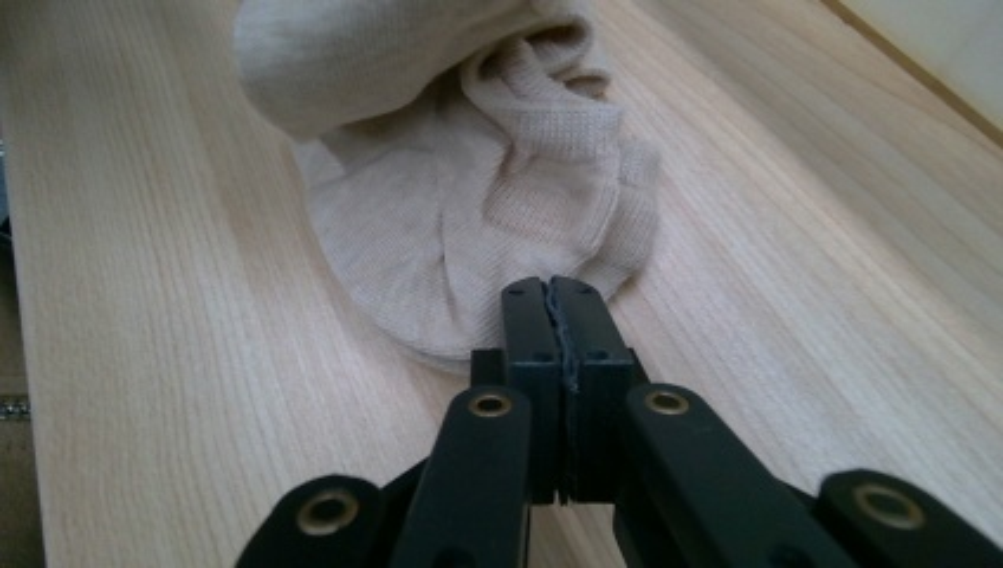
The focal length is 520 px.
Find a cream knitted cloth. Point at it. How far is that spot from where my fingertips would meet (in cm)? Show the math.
Where the fingertips would meet: pixel (541, 313), depth: about 11.2 cm
Cream knitted cloth: pixel (479, 178), depth: about 11.3 cm
Forward = object depth - fingertip depth = 11.3 - 11.2 = 0.1 cm
Right of the fingertips: about -1.4 cm
Down from the fingertips: about -3.0 cm
Total distance = sqrt(forward^2 + right^2 + down^2) = sqrt(0.1^2 + (-1.4)^2 + (-3.0)^2) = 3.3 cm
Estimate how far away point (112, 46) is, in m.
0.17
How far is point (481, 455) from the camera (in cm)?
5.6
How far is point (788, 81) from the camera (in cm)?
13.8
